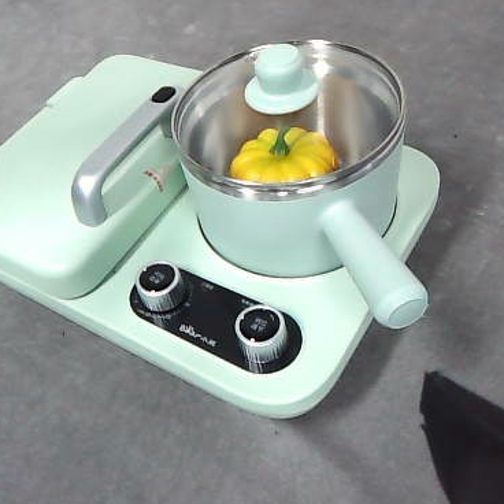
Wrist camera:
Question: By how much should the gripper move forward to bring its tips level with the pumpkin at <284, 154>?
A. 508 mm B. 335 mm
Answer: B

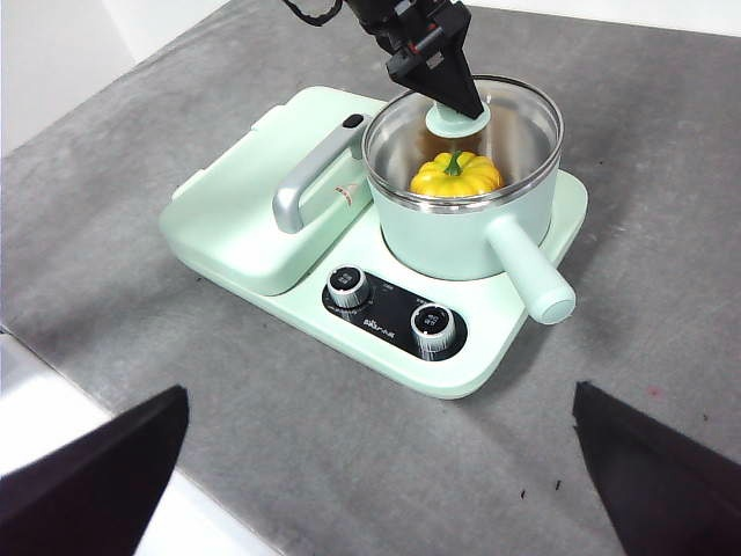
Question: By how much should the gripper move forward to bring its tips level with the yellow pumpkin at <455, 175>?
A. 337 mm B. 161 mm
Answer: A

